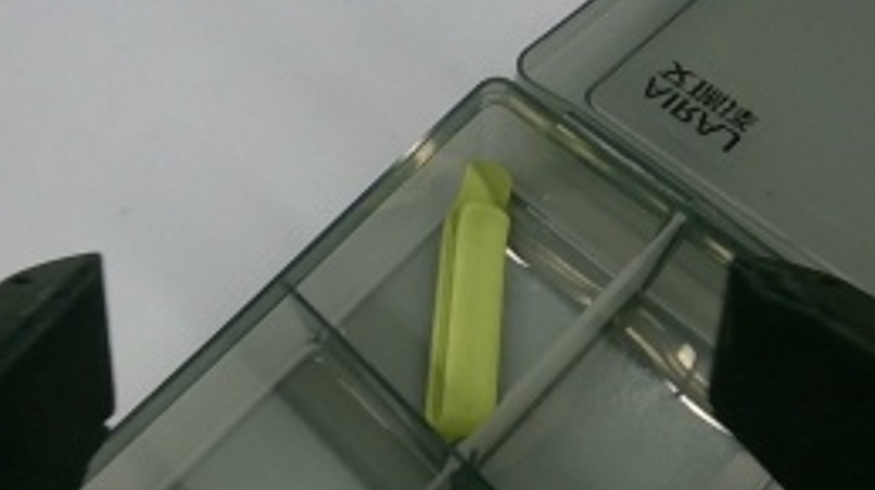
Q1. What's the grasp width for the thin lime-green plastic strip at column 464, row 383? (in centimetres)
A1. 1.6 centimetres

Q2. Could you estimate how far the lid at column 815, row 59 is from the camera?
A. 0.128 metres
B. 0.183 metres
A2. B.

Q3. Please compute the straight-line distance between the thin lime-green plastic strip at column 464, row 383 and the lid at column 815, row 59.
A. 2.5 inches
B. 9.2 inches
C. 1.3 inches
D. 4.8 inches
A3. D.

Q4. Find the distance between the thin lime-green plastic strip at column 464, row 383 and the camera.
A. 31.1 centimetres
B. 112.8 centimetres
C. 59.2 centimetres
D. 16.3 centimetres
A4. D.

